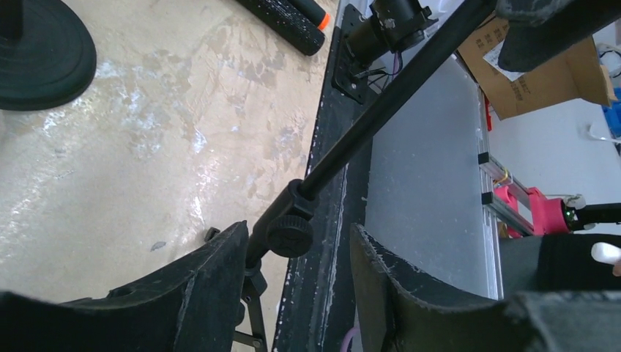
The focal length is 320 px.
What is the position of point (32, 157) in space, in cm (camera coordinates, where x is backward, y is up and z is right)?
(-23.6, 1.6, -21.5)

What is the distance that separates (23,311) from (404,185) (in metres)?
0.547

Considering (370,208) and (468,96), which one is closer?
(370,208)

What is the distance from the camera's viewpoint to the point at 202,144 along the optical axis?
331mm

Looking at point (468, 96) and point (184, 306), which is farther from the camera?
point (468, 96)

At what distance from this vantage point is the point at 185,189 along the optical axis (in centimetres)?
30.7

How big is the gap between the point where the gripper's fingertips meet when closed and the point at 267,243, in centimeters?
1.6

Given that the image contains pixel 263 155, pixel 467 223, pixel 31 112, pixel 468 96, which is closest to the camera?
pixel 31 112

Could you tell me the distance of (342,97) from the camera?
50.3 cm

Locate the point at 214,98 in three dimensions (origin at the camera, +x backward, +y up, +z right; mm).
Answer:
(-354, 90, -113)

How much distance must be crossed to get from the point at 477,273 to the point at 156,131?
649 millimetres

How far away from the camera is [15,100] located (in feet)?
0.755

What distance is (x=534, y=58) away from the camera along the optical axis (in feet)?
0.387

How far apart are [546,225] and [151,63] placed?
1.031 meters

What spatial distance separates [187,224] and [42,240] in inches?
4.16

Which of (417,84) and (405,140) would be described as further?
(405,140)

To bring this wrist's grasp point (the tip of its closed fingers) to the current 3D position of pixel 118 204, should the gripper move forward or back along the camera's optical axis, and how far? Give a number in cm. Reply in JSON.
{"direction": "forward", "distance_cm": 11.8}

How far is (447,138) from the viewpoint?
71.7 cm

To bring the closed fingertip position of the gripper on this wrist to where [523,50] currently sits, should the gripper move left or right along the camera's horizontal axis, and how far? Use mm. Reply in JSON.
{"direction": "right", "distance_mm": 88}

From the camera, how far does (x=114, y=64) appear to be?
0.292 m

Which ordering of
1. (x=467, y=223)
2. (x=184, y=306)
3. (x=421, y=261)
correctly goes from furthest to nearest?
1. (x=467, y=223)
2. (x=421, y=261)
3. (x=184, y=306)

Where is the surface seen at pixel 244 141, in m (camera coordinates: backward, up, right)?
(-0.366, 0.043, -0.083)

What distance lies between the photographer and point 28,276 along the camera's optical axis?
21.9 centimetres

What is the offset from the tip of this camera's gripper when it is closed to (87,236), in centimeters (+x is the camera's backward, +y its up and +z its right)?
(-9.8, -2.1, -17.2)

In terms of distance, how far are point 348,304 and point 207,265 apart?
341mm

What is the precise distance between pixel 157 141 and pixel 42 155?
0.087 metres

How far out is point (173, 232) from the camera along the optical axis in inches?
11.42
